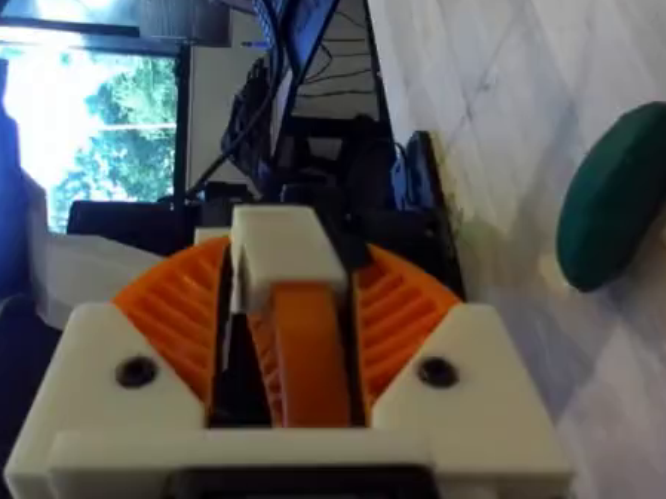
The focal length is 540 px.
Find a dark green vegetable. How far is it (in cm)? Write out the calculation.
Position in the image: (623, 189)
Opposite edges: (580, 164), (656, 219)
Apparent size = √((656 − 580)² + (219 − 164)²) = 94 px
Real size ≈ 3.7 cm
Distance = focal length × real size ÷ apparent size = 540 × 3.7 ÷ 94 = 21.3 cm
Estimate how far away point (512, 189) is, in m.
0.34
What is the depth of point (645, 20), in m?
0.24
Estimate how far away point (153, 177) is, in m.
2.76
